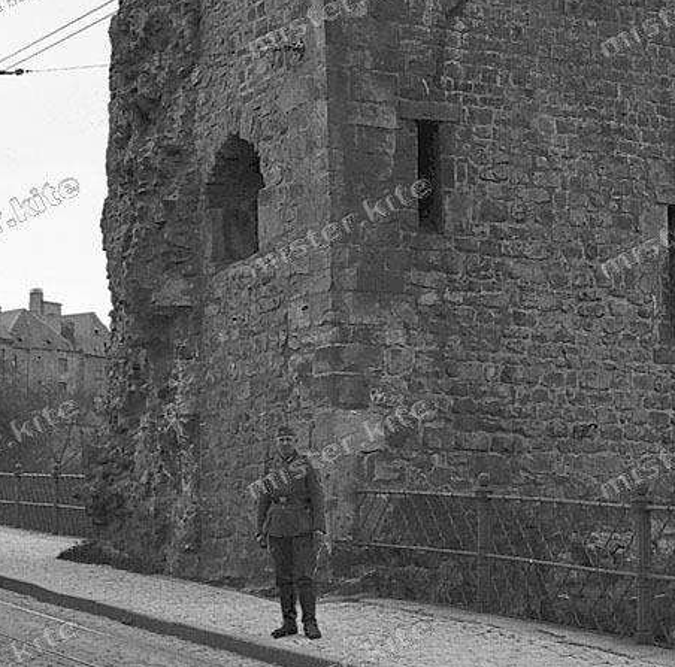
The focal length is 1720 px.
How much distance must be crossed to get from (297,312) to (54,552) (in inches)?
335

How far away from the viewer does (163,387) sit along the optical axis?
859 inches

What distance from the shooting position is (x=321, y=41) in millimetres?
17863

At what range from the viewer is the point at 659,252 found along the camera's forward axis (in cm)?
1981

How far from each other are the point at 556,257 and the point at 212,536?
17.1 ft

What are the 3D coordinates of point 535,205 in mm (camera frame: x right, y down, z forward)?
(2171, -1412, 18892)

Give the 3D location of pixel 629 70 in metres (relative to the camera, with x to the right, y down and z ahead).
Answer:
(3.35, -3.02, 19.73)

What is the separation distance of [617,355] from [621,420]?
718 mm

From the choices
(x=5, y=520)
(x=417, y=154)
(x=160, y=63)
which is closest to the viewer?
(x=417, y=154)

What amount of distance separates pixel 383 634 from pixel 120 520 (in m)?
8.95

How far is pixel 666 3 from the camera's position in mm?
20060

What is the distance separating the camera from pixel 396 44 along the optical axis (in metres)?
18.2

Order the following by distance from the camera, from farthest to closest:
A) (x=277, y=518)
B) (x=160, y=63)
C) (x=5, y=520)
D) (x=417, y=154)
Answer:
(x=5, y=520) > (x=160, y=63) > (x=417, y=154) > (x=277, y=518)

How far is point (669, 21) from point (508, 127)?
276 centimetres

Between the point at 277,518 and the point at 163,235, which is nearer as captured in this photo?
the point at 277,518

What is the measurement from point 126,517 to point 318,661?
33.3 ft

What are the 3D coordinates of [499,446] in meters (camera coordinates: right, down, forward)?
(1.73, 1.21, 18.46)

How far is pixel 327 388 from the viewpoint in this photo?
1763cm

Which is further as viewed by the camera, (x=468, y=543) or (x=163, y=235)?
(x=163, y=235)

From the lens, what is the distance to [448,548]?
16.4 meters

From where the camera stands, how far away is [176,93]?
842 inches

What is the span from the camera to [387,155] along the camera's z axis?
1804 centimetres

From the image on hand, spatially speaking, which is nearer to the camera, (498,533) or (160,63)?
(498,533)
